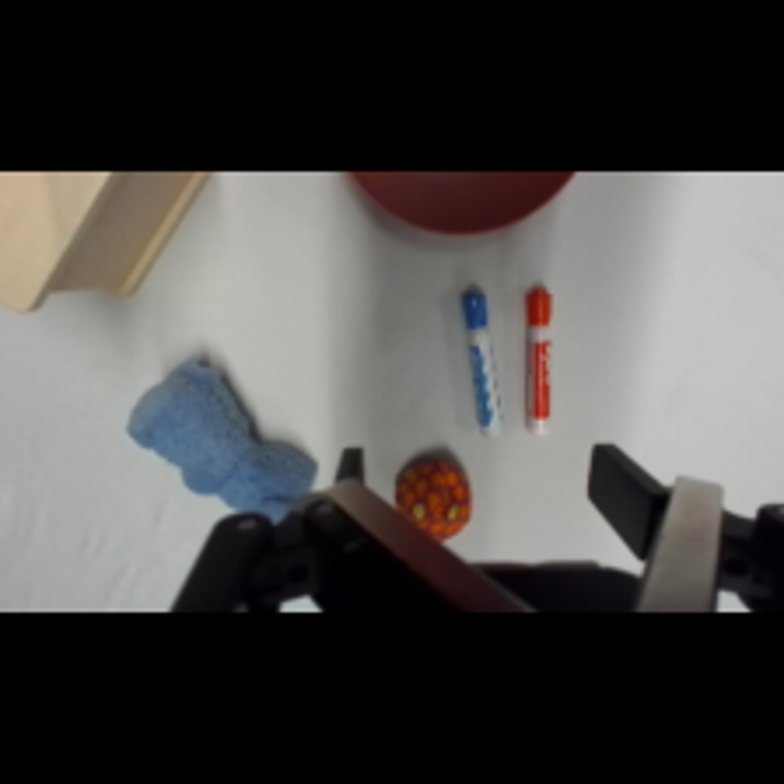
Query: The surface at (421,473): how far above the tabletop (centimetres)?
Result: 3.1
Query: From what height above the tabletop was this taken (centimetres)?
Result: 35.4
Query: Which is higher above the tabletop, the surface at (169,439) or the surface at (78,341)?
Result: surface at (169,439)
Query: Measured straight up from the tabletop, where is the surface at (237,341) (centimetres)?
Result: 0.0
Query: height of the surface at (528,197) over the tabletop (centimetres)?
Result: 4.3
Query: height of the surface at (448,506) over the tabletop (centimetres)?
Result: 4.5
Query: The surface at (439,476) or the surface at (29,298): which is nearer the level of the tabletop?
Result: surface at (439,476)
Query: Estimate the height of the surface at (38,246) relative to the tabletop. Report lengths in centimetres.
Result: 10.7
